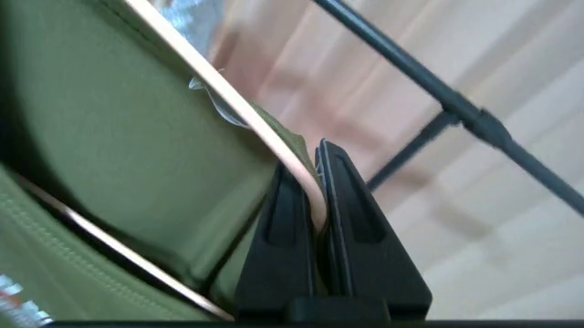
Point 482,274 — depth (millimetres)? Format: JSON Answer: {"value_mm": 715}
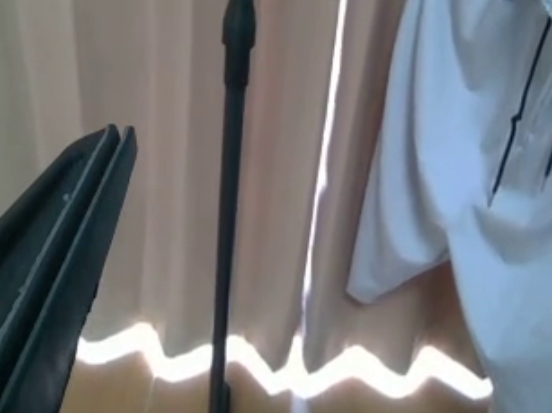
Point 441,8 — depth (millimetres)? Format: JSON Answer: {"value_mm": 515}
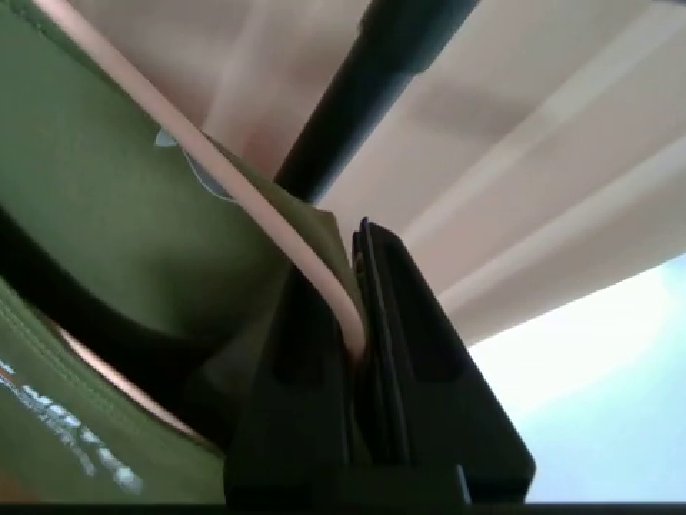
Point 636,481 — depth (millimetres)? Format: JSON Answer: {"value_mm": 749}
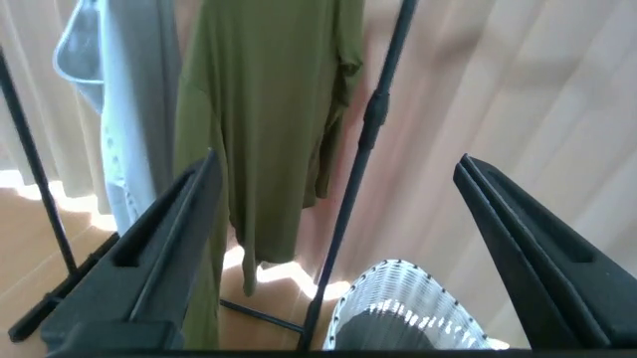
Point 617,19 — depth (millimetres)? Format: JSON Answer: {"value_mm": 534}
